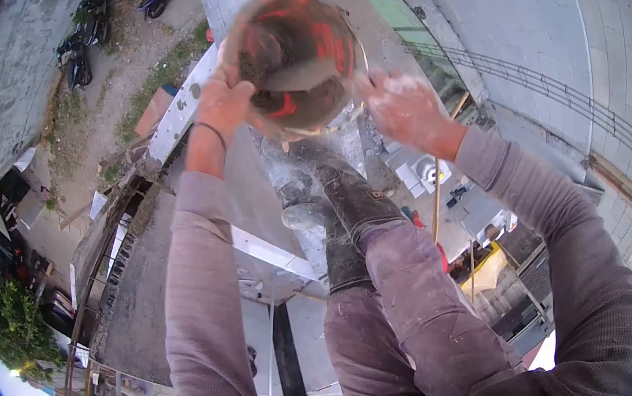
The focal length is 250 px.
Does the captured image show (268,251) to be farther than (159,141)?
Yes

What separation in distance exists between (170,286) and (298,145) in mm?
501

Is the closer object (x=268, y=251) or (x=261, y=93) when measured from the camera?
(x=261, y=93)

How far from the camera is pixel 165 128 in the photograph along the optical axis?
0.612 meters

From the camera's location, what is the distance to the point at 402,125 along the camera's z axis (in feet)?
0.971

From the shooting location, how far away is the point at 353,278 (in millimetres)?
599

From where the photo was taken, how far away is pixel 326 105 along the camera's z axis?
0.503 metres

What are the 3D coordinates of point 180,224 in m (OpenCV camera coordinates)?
(-0.147, 0.029, 0.236)

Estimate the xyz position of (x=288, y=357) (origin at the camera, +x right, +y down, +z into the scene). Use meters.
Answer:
(-0.458, 2.563, 3.350)

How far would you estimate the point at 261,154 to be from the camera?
27.33 inches

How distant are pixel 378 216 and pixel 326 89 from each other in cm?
29.7

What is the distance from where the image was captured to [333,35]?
17.02 inches

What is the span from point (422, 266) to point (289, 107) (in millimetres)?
415

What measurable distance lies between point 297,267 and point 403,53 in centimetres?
256.5

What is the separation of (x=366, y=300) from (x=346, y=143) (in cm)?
45.5

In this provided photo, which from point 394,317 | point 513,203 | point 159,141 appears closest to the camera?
point 513,203

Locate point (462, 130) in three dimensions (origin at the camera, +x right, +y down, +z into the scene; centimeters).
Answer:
(18.9, -8.8, 27.0)

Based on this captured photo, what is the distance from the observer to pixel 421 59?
137.13 inches

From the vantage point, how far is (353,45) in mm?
431

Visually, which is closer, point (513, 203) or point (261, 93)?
point (513, 203)

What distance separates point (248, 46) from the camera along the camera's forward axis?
0.480 m

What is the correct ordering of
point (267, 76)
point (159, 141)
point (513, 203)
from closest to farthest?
point (513, 203) → point (267, 76) → point (159, 141)

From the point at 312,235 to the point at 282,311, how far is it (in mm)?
3667
